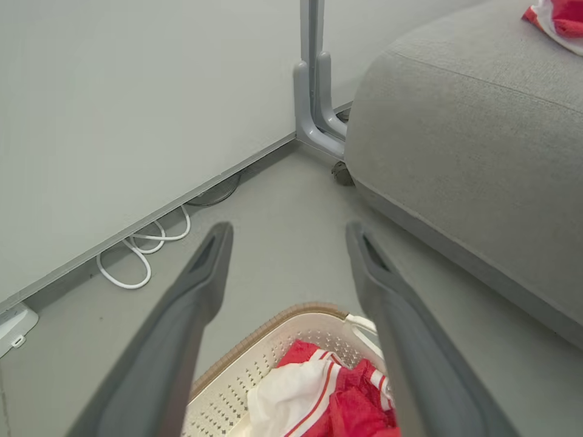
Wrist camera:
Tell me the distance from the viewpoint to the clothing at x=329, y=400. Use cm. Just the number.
33.0
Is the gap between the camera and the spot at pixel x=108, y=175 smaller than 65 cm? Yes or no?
yes
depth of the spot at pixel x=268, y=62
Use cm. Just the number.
56.6
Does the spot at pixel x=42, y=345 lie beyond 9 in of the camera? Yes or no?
yes
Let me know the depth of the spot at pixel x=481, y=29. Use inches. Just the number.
14.9
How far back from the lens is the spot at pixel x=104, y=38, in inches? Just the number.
14.7
